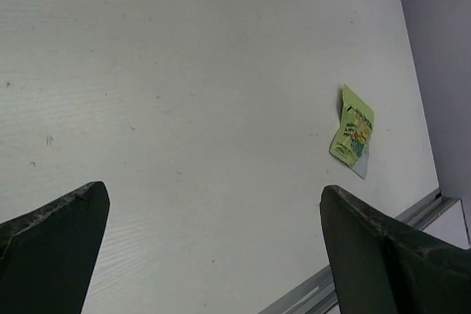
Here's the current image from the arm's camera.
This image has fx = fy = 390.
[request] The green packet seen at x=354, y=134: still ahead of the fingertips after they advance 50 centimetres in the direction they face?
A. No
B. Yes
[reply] A. No
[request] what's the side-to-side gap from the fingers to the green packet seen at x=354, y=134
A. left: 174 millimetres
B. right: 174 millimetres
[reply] B. right: 174 millimetres
